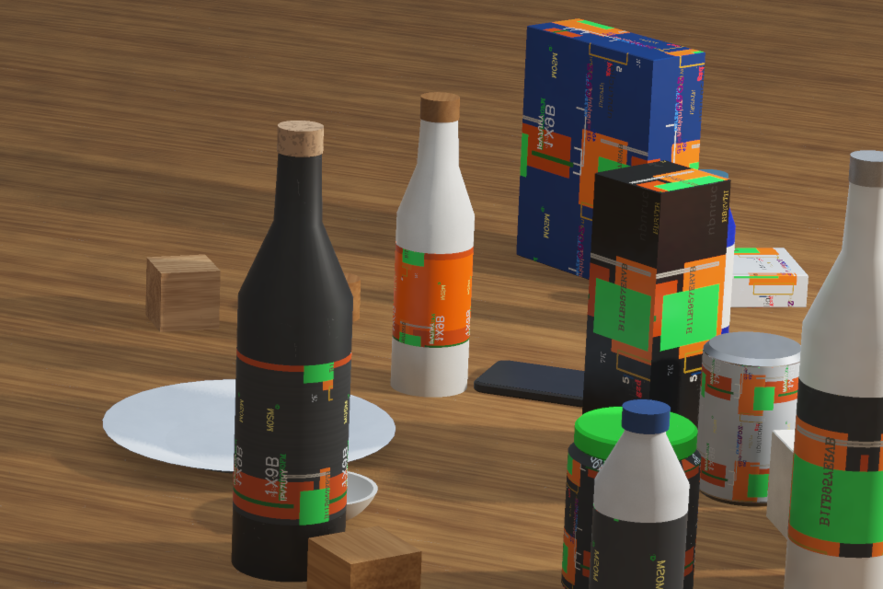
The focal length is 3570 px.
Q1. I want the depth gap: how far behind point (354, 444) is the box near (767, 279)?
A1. About 0.42 m.

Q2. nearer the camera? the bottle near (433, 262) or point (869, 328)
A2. Point (869, 328).

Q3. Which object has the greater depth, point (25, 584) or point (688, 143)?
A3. Point (688, 143).

